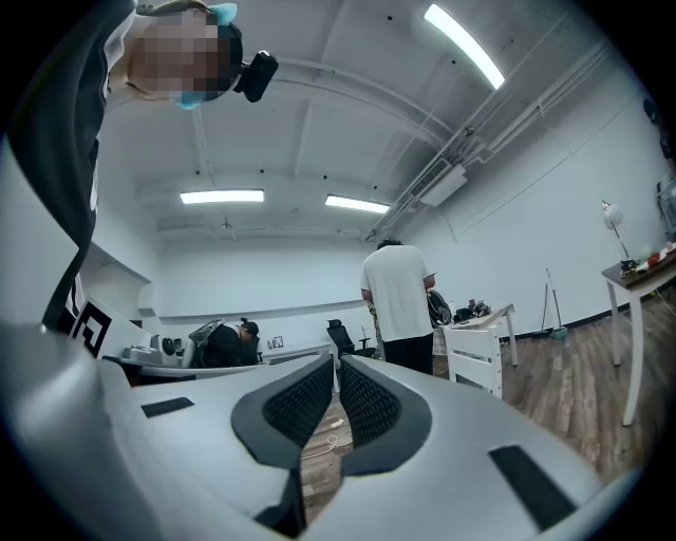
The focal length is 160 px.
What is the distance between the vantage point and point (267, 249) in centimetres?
314.9

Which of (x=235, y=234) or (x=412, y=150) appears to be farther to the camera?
(x=235, y=234)

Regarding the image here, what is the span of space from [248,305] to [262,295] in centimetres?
32.2

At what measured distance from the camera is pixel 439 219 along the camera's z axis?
302.6 centimetres

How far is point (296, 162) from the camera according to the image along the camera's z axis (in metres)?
2.082

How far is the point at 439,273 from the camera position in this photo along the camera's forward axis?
3.131 meters

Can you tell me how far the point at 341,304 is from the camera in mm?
3477

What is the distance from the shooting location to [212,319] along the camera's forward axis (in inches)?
92.94

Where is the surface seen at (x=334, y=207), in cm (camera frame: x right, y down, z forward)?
(-9.0, -139.9, 323.2)

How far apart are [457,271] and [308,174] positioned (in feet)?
10.910

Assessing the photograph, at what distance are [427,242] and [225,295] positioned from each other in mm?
4381

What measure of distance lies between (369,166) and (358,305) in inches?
114.36

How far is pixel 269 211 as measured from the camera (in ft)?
9.445

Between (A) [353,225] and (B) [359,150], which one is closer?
(B) [359,150]

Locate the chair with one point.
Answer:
(474, 356)

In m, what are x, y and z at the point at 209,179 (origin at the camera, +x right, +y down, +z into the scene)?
(-1.997, -1.464, 1.846)

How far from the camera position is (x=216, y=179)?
6.371 feet

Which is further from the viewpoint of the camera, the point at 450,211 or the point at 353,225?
the point at 353,225
